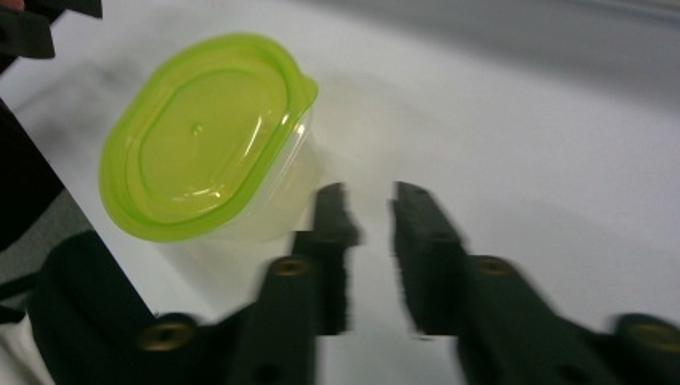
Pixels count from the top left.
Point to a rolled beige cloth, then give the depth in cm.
no rolled beige cloth in this image
Say the depth of the point at (x=592, y=61). I need it in cm. Leave out the unit.
16.8
distance from camera to the container at (x=209, y=137)? I need it in cm. Leave out the unit.
15.7
What is the depth value of the point at (x=440, y=263)? I need it in cm. Leave out the unit.
7.3
